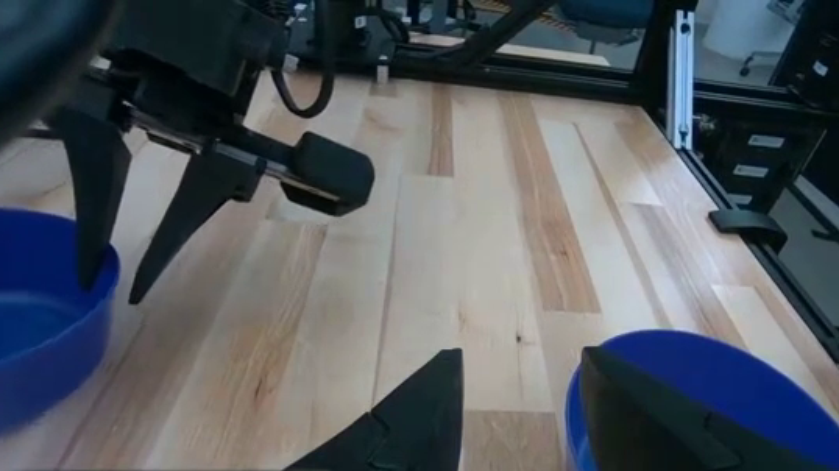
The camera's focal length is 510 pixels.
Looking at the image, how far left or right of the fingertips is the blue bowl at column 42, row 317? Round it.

left 0.24 m

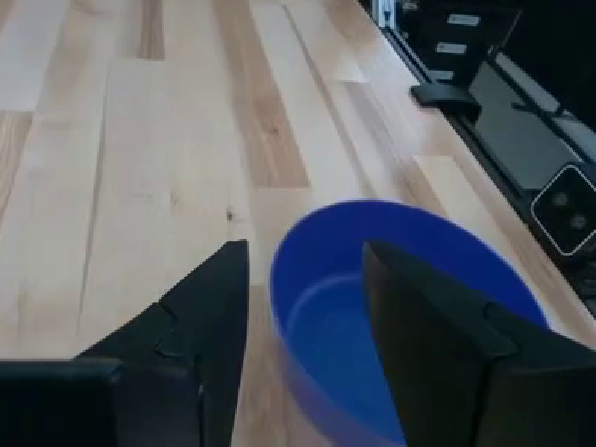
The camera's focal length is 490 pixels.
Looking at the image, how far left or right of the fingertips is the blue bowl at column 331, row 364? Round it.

right 0.02 m

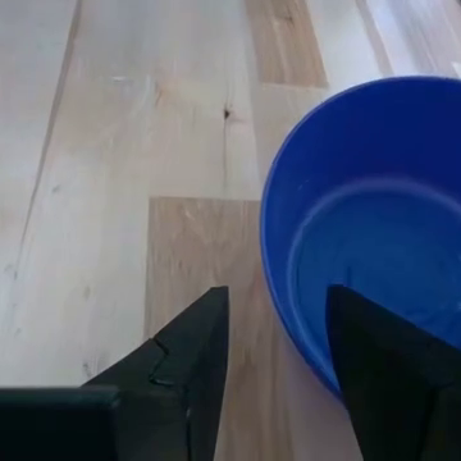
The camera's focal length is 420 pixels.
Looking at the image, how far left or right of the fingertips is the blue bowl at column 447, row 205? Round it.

right 0.08 m

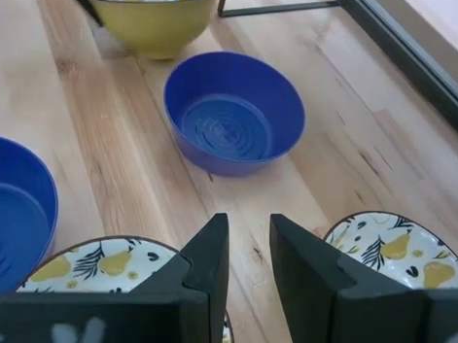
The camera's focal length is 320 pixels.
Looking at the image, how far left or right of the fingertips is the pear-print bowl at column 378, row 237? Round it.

right 0.10 m

